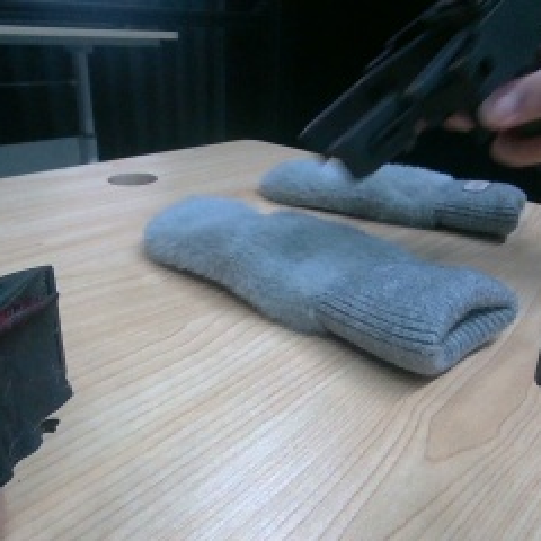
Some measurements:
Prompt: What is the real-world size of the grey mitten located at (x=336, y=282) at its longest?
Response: 208mm

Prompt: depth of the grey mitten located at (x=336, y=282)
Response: 247mm

